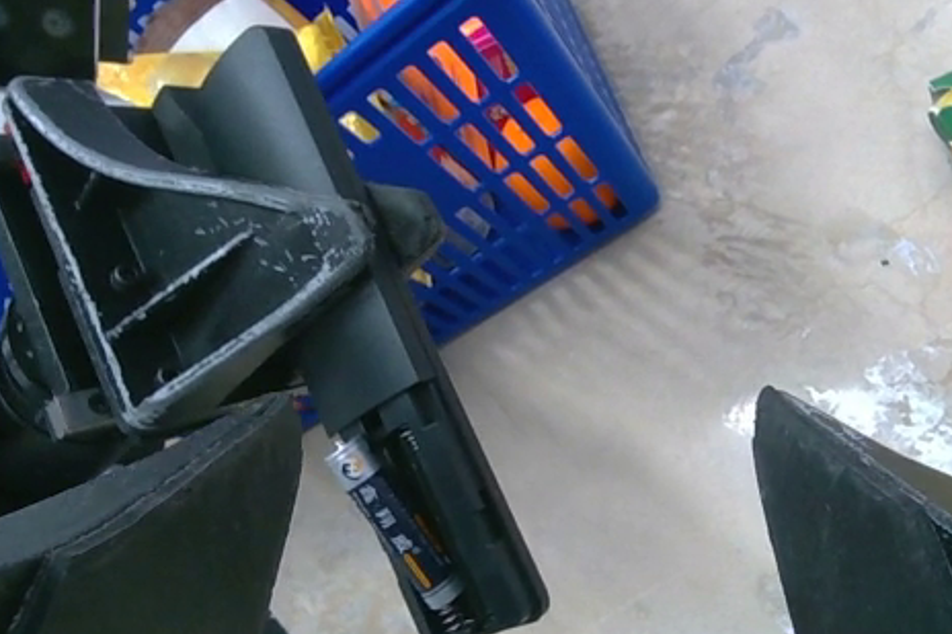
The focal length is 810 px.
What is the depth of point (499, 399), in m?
0.46
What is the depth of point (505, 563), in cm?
17.0
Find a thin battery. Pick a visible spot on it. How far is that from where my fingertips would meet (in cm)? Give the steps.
Where the fingertips would meet: pixel (523, 409), depth: about 14.9 cm
Thin battery: pixel (353, 462), depth: about 17.9 cm
Forward = object depth - fingertip depth = 17.9 - 14.9 = 3.0 cm
Right of the fingertips: about -3.8 cm
Down from the fingertips: about 1.5 cm
Distance = sqrt(forward^2 + right^2 + down^2) = sqrt(3.0^2 + (-3.8)^2 + 1.5^2) = 5.1 cm
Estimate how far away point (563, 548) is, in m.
0.40
